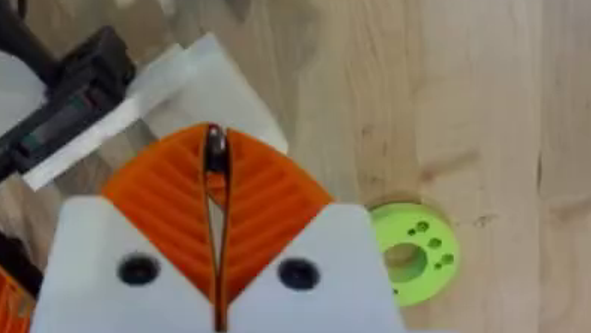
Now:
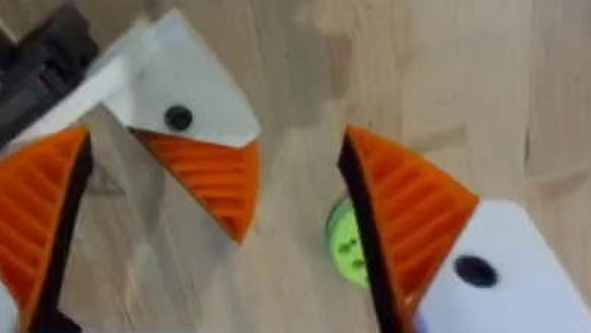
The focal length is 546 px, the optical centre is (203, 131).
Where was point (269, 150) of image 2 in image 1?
hidden
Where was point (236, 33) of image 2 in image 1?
[257, 58]
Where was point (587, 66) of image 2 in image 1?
out of view
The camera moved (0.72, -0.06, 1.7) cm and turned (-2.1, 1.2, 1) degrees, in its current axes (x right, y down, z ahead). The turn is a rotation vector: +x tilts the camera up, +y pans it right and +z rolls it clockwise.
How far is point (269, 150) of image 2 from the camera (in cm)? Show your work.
In image 1: hidden, so can't triangulate
Estimated depth: about 41.1 cm
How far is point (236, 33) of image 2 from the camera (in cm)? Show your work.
In image 1: (257, 58)
Lens distortion: small
Without the rotation = (257, 58) rotated by (2.1, -1.2, -1) degrees = (244, 37)
Shift in x = 244 - 236 = 8 px, too small to triangulate
Estimated depth: about 37.4 cm
